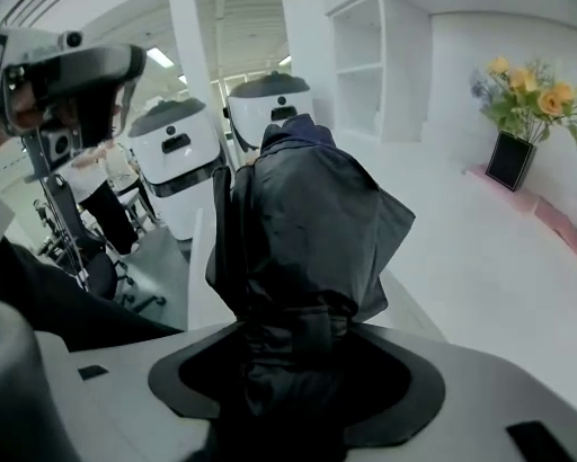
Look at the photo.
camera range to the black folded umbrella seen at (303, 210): 3.9 inches.
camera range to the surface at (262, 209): 3.9 inches.
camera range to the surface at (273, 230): 3.9 inches.
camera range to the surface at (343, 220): 3.9 inches.
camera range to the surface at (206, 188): 41.5 inches.
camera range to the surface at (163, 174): 34.8 inches.
